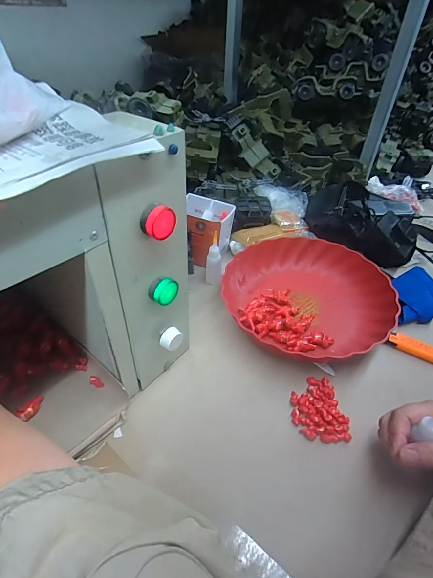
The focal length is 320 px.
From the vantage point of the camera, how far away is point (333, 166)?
0.780m

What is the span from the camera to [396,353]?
448mm

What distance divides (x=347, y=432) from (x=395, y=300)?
20.6 cm

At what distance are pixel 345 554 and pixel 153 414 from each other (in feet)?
0.723

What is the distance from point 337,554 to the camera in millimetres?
272

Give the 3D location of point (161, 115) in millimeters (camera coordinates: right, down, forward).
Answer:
(-105, -330, 607)

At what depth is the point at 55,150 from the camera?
8.26 inches

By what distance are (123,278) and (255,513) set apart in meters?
0.247

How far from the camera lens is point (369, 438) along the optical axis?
35.4 centimetres

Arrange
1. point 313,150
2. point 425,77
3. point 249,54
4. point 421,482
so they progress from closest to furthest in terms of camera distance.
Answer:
point 421,482 < point 313,150 < point 249,54 < point 425,77

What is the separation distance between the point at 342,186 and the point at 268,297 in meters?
0.333

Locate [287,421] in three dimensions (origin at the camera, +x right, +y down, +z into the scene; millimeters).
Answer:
(83, 154, 372)

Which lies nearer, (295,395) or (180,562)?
(180,562)

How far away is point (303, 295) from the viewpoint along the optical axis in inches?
20.57

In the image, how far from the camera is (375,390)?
0.406 m

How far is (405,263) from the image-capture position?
60.2 centimetres

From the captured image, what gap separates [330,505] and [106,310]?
28.0cm

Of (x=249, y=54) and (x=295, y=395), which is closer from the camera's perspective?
(x=295, y=395)

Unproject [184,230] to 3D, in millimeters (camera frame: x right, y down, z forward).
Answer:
(-32, -58, 317)

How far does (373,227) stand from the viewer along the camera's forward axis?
60.9 centimetres

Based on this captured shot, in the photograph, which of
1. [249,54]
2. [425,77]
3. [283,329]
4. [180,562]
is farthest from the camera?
[425,77]

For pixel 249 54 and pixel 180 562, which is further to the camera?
pixel 249 54

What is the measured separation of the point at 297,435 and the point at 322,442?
2.8 cm
